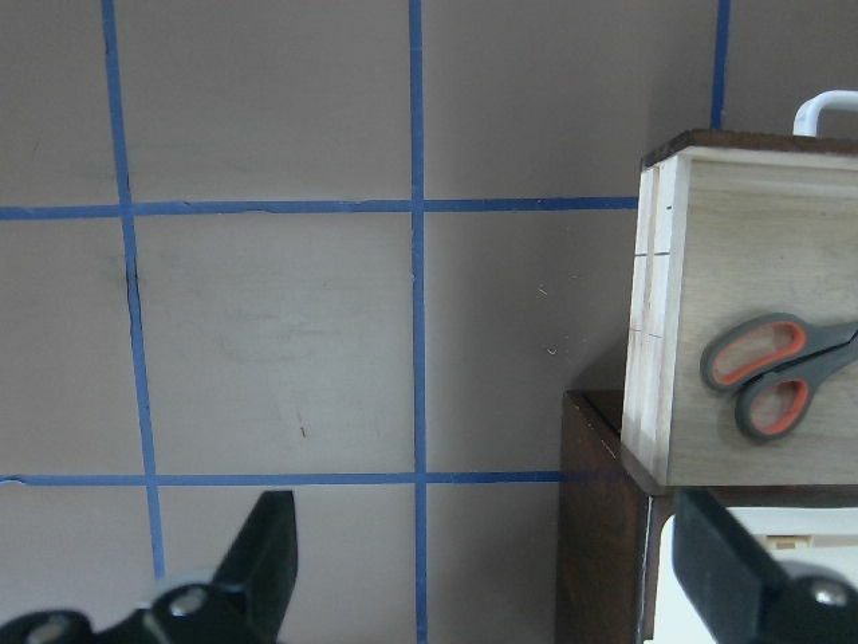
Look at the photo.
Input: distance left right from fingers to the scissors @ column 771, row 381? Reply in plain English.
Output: Lining my fingers up with the scissors @ column 771, row 381 takes a sideways move of 209 millimeters right.
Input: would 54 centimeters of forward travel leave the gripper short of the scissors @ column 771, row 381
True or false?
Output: false
